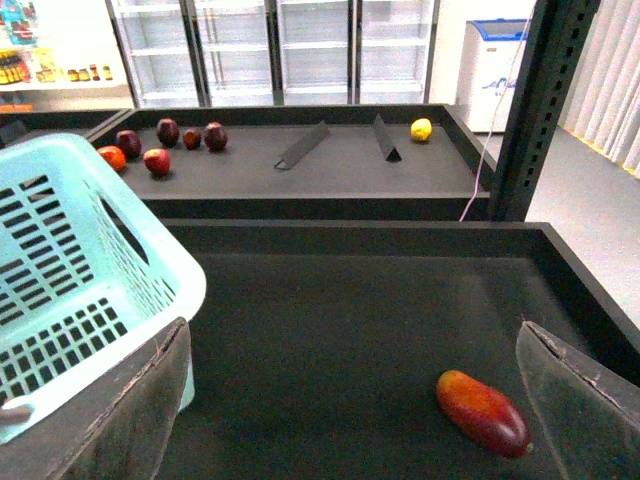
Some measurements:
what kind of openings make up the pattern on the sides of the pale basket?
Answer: slots
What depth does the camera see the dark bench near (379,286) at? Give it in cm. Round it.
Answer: The dark bench near (379,286) sits about 74 cm away.
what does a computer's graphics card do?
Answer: it handles the work of drawing images and video for the screen.
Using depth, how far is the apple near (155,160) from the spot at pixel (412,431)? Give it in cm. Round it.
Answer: That's roughly 101 cm.
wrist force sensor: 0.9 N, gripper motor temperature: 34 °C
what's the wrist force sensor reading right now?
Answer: 0.9 N
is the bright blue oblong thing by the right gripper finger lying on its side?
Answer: the oblong thing there is lying on its side, but it's red and orange, not blue.
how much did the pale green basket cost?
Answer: can't tell from a photo
